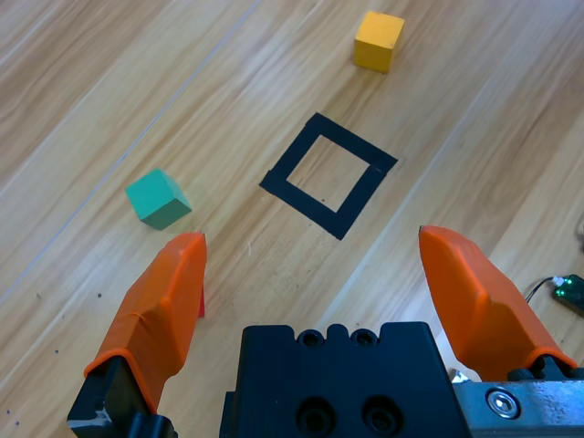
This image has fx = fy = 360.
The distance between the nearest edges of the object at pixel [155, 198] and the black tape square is 7.4 centimetres.
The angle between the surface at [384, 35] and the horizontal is 1°.
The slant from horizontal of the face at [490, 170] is 0°.
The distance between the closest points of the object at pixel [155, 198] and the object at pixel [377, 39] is 22.9 centimetres.
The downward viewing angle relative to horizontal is 72°.
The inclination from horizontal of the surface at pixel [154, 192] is 1°.
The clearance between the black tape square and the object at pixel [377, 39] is 6.7 centimetres.
